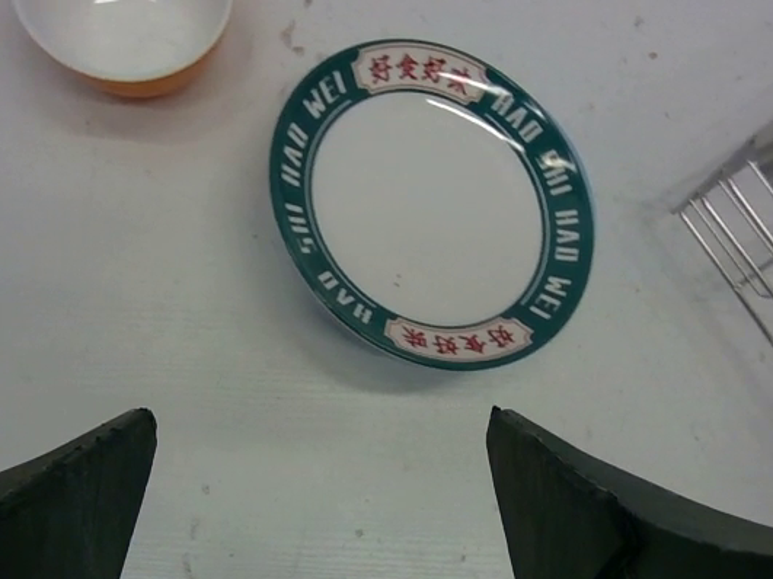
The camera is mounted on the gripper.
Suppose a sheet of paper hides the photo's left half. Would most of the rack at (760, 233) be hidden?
No.
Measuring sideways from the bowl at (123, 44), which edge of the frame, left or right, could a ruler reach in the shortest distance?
Left.
